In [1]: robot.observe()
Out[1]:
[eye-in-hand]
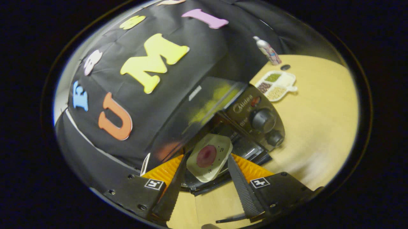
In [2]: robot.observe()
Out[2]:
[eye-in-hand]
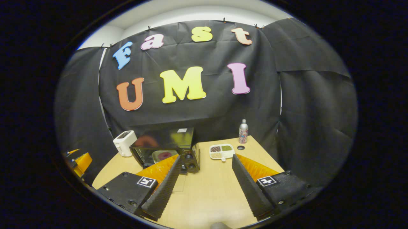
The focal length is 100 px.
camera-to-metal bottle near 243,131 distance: 64 centimeters
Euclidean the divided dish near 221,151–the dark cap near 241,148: 14 centimeters
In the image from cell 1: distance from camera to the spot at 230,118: 12 centimeters
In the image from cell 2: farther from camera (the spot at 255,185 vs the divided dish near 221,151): the divided dish near 221,151
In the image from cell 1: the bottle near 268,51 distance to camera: 29 centimeters
